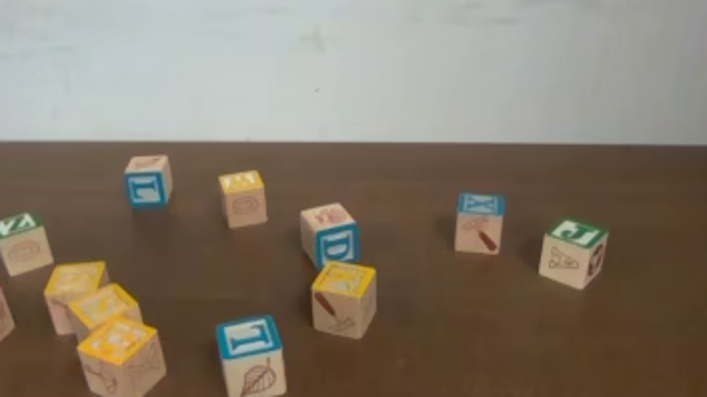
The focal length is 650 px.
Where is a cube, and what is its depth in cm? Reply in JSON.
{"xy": [247, 335], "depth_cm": 33.8}
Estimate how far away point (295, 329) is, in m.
0.39
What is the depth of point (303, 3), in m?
0.58
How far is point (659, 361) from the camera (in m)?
0.35
